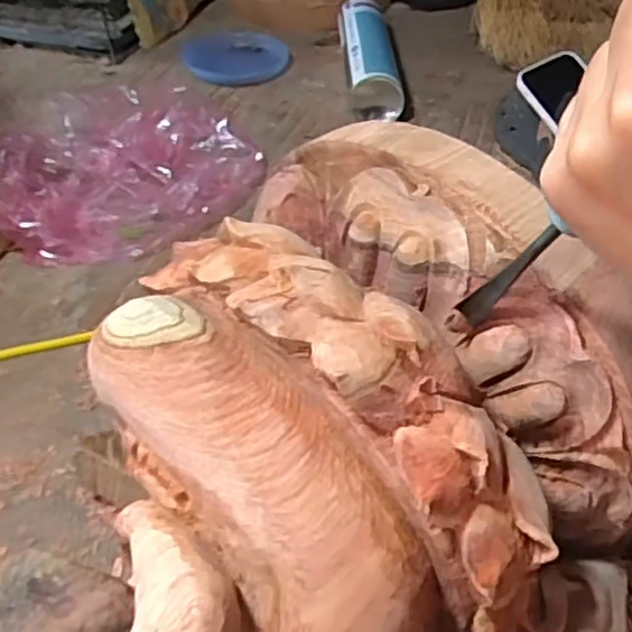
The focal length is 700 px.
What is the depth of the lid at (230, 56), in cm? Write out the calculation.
Opposite edges: (182, 57), (291, 57)
Actual span ≈ 14.9 cm
Apparent span = 291 − 182 = 109 px
Distance from the camera = focal length × actual span ÷ apparent span = 700 × 14.9 ÷ 109 = 95.7 cm
